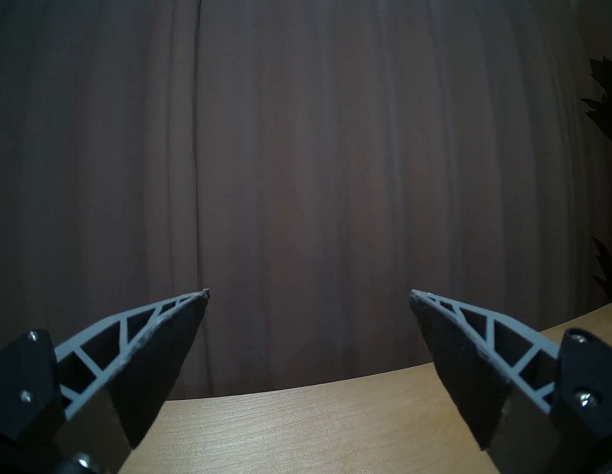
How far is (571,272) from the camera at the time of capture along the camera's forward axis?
1056mm

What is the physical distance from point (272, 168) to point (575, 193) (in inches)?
49.62

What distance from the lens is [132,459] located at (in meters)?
0.220

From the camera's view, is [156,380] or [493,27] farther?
[493,27]

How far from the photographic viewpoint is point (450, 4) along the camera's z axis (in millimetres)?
939

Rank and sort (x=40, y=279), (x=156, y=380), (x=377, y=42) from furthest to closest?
(x=377, y=42) → (x=40, y=279) → (x=156, y=380)

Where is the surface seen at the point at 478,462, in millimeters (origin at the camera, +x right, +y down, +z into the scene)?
(139, 185, 201)

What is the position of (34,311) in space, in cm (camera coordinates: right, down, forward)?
(-80.4, 23.1, 73.7)

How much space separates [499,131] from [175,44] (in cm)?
114.7

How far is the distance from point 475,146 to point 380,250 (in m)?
0.517

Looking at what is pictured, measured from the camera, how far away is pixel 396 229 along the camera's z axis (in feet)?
3.088

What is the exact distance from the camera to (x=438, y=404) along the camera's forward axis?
288mm

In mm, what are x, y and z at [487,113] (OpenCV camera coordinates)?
(668, -448, 962)

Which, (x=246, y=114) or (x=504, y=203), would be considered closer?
(x=246, y=114)

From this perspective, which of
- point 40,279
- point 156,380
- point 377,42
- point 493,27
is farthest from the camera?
point 493,27

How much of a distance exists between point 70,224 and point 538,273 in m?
1.610

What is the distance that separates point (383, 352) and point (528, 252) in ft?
2.213

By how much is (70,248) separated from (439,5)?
4.945ft

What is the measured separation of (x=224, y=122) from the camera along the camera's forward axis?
0.827m

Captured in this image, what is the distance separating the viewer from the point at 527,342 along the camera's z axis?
0.067m

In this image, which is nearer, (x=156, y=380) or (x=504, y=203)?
(x=156, y=380)

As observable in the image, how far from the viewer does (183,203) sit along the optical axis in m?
0.810

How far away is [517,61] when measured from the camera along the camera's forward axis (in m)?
0.982
